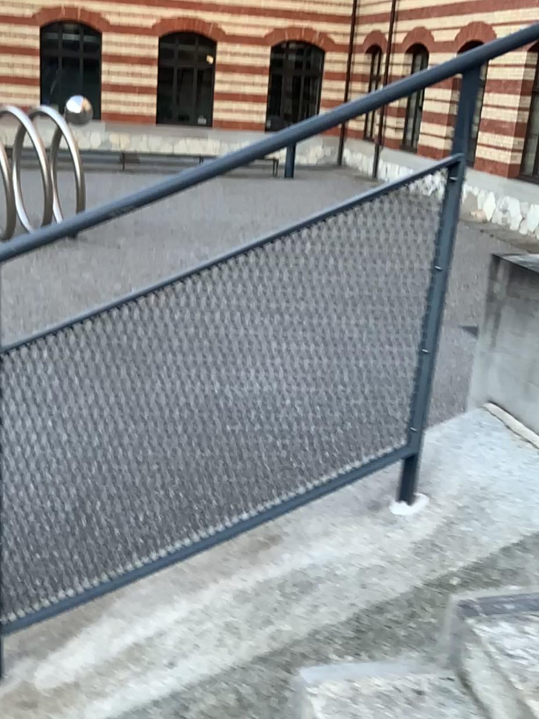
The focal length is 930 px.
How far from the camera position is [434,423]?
2401mm

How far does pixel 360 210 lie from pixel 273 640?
0.91m

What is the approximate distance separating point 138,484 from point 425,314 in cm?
73

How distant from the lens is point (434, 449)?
7.51ft

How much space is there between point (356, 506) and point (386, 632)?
16.9 inches

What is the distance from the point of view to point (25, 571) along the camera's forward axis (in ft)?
6.72

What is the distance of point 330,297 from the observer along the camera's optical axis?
1983 millimetres

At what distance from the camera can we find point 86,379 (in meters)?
1.93

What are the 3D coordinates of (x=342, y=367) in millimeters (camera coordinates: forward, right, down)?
(2035, 161, 16)

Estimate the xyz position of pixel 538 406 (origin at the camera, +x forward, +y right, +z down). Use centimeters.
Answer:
(226, 65, 11)

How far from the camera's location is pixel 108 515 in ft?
6.61

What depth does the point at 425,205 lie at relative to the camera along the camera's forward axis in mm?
1956

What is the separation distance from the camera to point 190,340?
1946 mm

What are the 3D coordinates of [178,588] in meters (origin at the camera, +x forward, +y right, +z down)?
(2.19, -0.22, 0.54)

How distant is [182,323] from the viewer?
1.93 m
